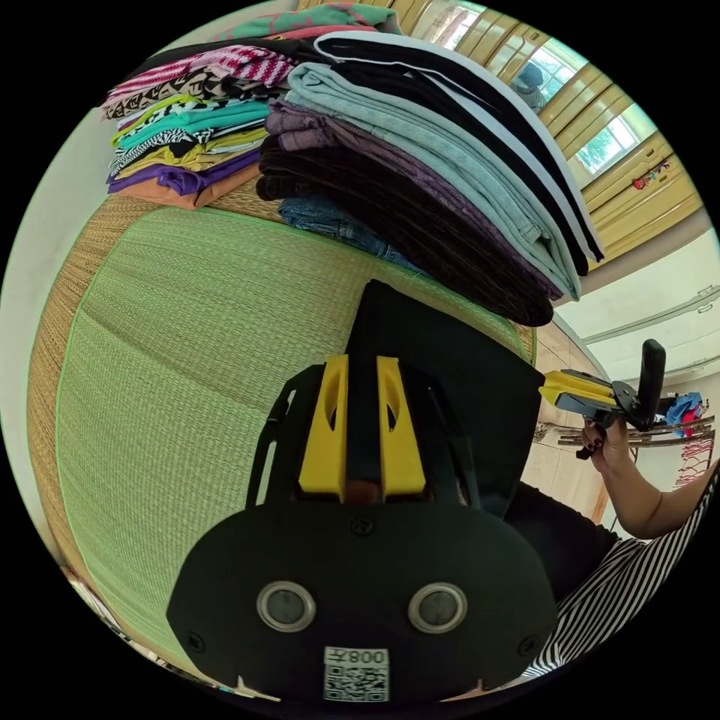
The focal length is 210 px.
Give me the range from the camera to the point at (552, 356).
Approx. 1294 millimeters.
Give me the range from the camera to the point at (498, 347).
Approx. 279 millimeters.
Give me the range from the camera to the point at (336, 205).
Approx. 194 millimeters.
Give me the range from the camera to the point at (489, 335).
Approx. 279 millimeters.
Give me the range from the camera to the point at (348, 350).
Approx. 230 millimeters.
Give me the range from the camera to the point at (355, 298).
Approx. 248 millimeters.
